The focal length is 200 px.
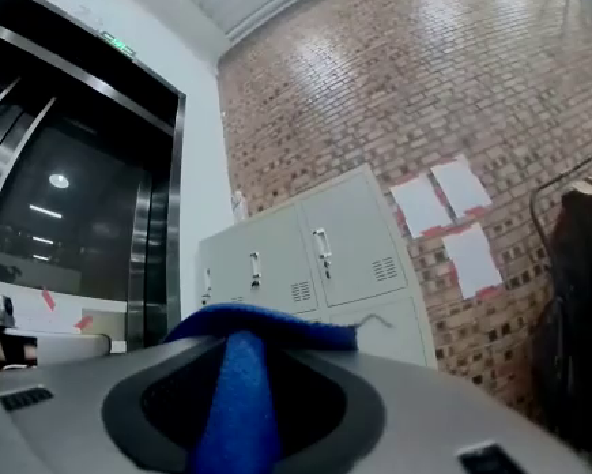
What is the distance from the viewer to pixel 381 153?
3.855 feet

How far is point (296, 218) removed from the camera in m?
0.822

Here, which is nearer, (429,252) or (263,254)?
(263,254)

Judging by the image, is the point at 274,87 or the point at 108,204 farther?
the point at 274,87

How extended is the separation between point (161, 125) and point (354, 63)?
1.591 meters

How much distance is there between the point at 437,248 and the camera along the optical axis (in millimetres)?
945

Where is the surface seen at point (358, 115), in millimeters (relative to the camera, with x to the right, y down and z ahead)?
(454, -813, 1297)

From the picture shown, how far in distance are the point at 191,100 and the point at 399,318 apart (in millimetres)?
2234

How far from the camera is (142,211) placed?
970mm

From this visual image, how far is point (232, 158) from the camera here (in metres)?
1.725

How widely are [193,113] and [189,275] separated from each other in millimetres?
1507

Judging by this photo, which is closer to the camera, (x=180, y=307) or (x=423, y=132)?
(x=180, y=307)

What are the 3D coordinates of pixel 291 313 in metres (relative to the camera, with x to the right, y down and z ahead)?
(-0.008, 0.278, 0.728)

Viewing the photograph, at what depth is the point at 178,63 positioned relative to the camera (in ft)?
5.299

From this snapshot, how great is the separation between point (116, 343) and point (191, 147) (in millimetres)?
1364

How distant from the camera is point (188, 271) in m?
0.929

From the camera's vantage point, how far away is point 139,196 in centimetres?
97.9

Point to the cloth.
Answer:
[238, 418]

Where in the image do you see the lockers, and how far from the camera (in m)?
[313,254], 0.757 m
